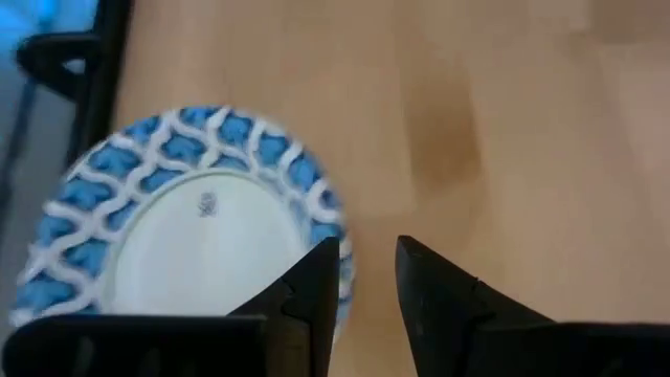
Q: From the fingertips, how would one move along the gripper's axes to arrive at the blue-and-white patterned paper bowl located at 213,153? Tell me briefly.
A: The move is 9.0 cm to the left, 0.5 cm up and 11.3 cm forward.
